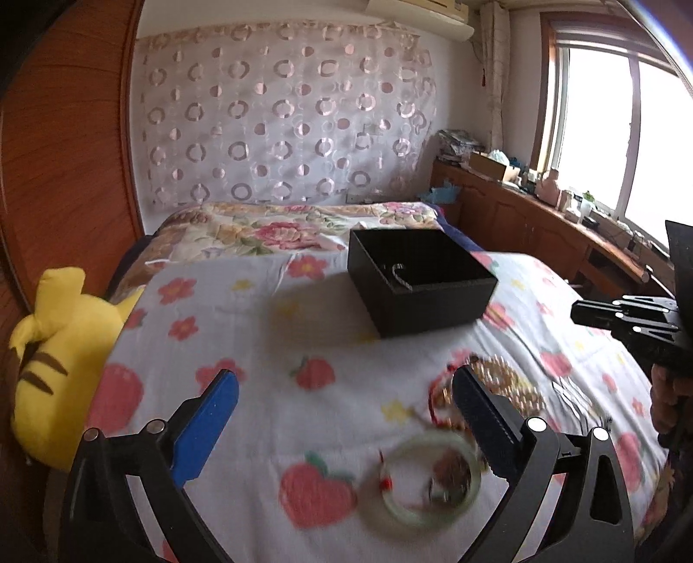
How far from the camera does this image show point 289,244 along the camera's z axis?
97.6cm

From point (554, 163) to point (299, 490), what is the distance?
7.561 feet

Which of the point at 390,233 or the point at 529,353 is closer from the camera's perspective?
the point at 529,353

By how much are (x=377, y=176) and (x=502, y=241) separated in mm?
1091

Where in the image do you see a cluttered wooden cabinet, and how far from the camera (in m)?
(542, 221), 1.158 m

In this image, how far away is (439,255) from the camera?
1.106 ft

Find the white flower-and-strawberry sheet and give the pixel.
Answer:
(260,347)

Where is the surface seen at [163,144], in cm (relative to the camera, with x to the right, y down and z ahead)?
(-133.7, -110.0, 137.9)

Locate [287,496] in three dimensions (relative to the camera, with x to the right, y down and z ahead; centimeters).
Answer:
(-3.6, 12.6, 12.8)

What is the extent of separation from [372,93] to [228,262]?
6.385 ft

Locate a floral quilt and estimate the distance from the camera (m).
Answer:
(282, 230), 1.072 m

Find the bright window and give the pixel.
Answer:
[628,143]

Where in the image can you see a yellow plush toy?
[65, 368]

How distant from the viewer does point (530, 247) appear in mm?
1270

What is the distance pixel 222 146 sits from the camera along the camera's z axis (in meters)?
1.553

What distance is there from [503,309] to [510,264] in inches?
6.22

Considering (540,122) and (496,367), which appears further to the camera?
(540,122)

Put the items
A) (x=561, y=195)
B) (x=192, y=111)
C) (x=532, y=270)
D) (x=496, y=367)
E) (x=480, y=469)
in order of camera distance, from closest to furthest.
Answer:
1. (x=480, y=469)
2. (x=496, y=367)
3. (x=532, y=270)
4. (x=561, y=195)
5. (x=192, y=111)

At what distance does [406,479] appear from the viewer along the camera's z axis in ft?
0.467

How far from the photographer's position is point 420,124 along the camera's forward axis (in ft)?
5.834

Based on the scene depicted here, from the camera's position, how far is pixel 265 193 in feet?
6.113

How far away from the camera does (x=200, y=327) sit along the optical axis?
238 mm
